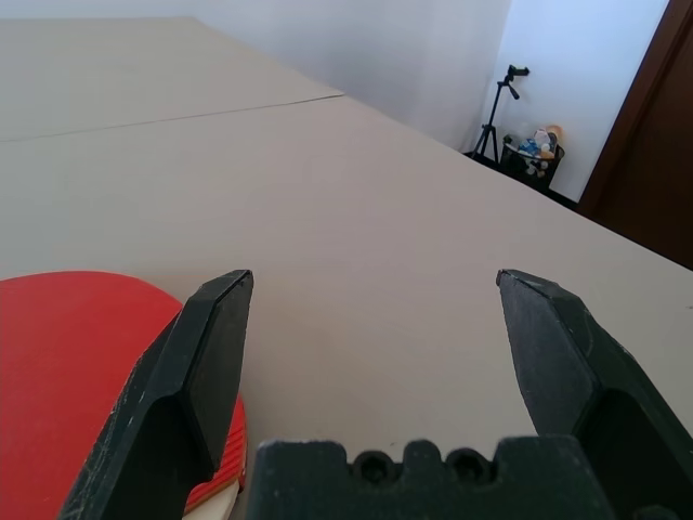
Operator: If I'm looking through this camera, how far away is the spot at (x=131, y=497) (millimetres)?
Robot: 64 mm
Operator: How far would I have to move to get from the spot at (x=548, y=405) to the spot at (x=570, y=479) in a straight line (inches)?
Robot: 1.4 in
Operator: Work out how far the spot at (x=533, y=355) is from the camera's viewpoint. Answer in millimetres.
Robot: 99 mm
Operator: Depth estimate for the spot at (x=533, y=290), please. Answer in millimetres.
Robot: 103 mm
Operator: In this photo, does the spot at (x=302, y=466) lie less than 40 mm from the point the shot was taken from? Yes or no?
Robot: no
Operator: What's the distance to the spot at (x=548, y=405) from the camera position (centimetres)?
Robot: 9.1 cm
